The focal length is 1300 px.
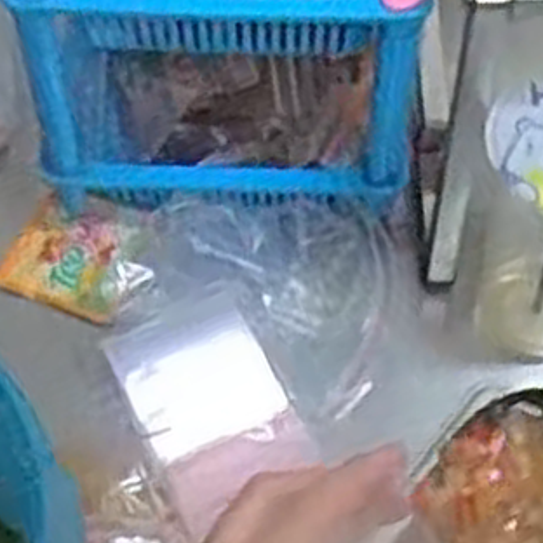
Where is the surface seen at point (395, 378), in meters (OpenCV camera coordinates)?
(0.065, 0.056, 0.692)

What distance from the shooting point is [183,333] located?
0.69 meters

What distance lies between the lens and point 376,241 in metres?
0.70

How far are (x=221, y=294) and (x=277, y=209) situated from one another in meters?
0.06

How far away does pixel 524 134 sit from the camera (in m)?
0.58

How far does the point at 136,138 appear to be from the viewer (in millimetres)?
756

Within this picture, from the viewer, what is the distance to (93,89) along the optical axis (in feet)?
2.49

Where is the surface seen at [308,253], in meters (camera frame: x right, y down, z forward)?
(0.020, -0.010, 0.702)

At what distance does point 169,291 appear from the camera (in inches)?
27.61

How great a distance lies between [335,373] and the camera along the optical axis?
677mm

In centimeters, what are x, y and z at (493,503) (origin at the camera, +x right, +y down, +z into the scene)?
(5.8, 6.1, 34.9)

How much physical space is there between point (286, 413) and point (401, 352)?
0.08m

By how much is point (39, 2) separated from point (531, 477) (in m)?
0.34

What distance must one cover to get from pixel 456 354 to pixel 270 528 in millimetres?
326

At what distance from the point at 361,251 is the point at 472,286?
0.205 feet

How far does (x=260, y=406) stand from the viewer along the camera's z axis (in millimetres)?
670

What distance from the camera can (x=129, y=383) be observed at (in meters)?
0.67

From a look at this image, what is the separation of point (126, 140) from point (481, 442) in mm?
441
